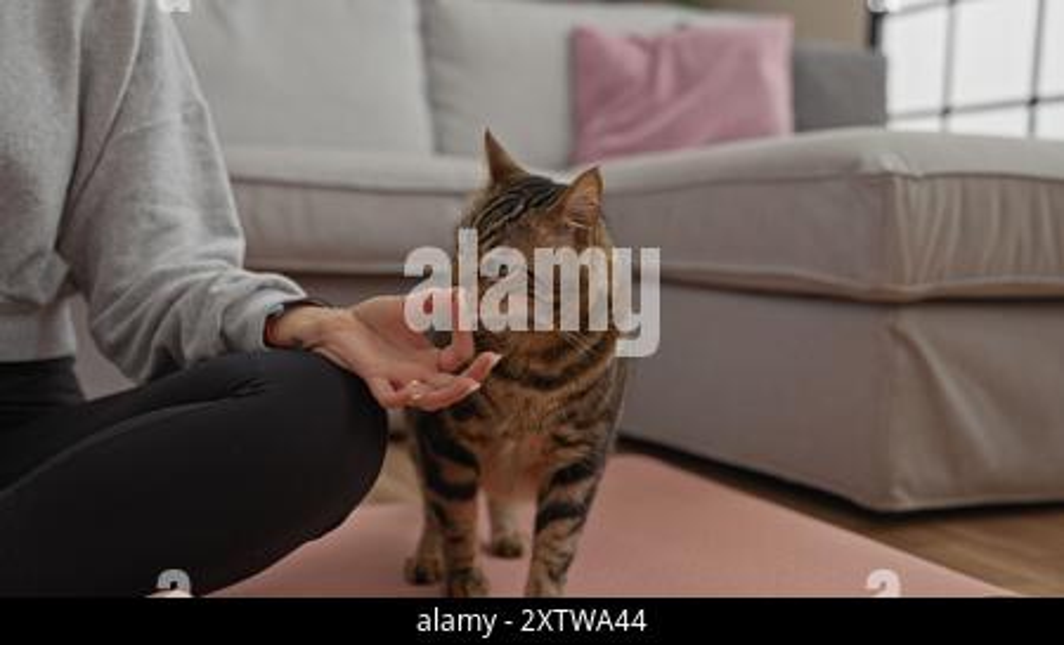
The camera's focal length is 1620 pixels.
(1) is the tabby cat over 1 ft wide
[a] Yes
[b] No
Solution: b
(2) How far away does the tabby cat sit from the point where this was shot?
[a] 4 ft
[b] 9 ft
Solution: a
